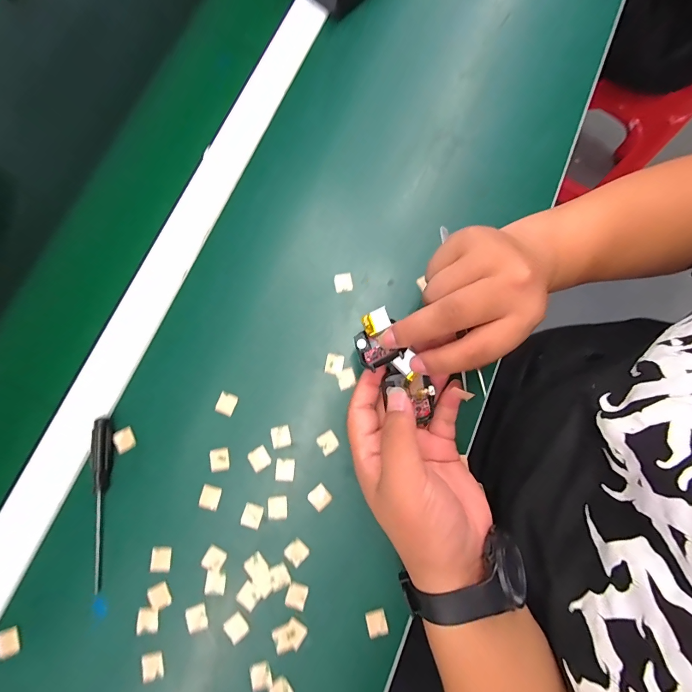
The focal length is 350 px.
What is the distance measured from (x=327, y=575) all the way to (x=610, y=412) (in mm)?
250

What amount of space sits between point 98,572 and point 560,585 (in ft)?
1.146

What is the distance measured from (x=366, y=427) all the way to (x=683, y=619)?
0.189 meters

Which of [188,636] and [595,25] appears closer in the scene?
[188,636]

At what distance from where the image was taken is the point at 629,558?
20.9 cm

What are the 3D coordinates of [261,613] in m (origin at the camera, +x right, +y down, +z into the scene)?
(-0.067, 0.213, 0.278)

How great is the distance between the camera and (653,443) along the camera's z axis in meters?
0.208

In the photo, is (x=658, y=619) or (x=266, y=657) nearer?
(x=658, y=619)

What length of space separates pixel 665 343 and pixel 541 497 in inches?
5.74

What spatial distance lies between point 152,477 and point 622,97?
1189 millimetres

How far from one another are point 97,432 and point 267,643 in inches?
8.52

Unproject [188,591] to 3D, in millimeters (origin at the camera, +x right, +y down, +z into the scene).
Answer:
(-127, 197, 282)

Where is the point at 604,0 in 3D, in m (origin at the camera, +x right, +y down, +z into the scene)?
(0.293, -0.392, 0.397)

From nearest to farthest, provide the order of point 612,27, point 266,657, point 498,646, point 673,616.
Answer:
point 673,616 < point 498,646 < point 266,657 < point 612,27

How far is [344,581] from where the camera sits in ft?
0.939

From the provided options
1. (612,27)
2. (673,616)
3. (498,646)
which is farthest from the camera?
(612,27)

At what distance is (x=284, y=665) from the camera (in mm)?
275

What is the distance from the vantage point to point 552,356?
0.409m

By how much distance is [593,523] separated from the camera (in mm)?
246

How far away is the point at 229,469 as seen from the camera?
29.7cm

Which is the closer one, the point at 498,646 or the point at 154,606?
the point at 498,646

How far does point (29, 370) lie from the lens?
903 millimetres

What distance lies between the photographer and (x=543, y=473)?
290 mm
